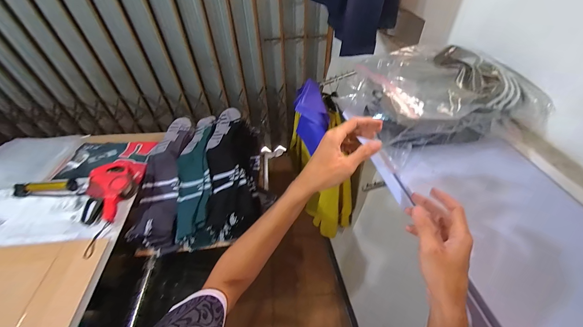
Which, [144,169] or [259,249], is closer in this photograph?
[259,249]

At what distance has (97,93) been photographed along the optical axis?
1.769 metres

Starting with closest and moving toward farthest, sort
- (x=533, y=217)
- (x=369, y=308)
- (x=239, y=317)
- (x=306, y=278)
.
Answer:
1. (x=533, y=217)
2. (x=369, y=308)
3. (x=239, y=317)
4. (x=306, y=278)

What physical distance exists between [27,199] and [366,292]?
1393 mm

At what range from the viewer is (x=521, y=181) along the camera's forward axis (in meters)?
0.515

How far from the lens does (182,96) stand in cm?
188.5

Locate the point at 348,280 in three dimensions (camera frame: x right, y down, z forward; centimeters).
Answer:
(31.7, 65.0, 140.6)

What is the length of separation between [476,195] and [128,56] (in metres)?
2.016

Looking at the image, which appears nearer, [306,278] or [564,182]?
[564,182]

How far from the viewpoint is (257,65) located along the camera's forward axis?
5.791 feet

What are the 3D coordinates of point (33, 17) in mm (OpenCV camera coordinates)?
(-1597, -904, 1584)

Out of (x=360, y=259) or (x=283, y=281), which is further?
(x=283, y=281)

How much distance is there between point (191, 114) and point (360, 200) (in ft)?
4.815

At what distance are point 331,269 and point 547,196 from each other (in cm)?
124.9

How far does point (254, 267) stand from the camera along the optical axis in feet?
1.449

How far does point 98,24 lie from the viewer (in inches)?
60.36

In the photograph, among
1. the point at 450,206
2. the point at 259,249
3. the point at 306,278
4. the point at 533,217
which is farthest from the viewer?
the point at 306,278

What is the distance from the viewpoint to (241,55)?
1707 millimetres

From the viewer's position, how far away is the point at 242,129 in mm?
1035

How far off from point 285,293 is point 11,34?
2340 mm

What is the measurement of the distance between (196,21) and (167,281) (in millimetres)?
1446

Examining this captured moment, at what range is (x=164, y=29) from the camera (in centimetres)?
155.0

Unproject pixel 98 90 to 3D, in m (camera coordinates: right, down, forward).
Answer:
(-1.317, -0.496, 1.746)
